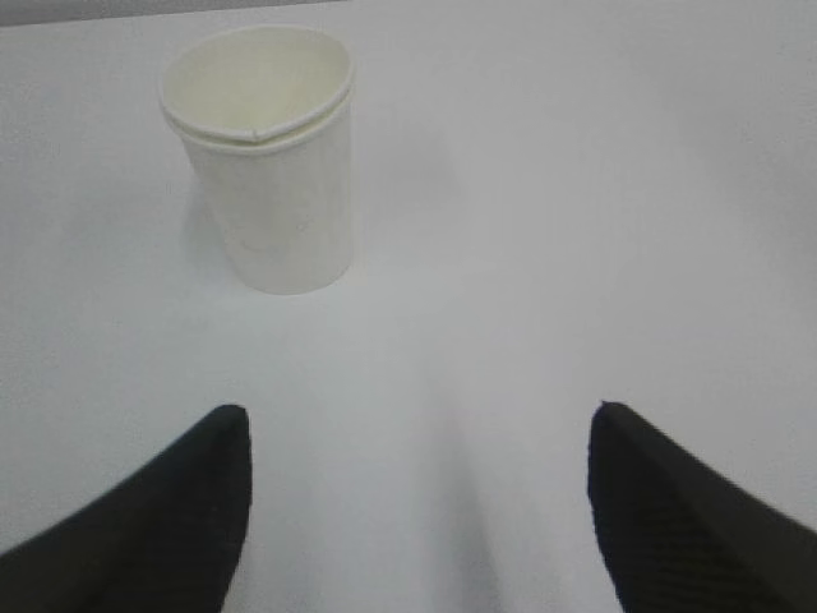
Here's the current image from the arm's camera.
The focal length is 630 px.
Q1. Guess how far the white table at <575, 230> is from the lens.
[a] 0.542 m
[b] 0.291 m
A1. b

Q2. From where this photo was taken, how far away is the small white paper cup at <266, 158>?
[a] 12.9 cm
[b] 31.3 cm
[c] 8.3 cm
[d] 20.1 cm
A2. d

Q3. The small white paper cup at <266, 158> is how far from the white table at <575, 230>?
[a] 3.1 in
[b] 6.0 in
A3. b

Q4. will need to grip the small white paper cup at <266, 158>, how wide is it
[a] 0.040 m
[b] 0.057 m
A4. b

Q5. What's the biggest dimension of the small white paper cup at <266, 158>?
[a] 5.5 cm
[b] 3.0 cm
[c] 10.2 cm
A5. c

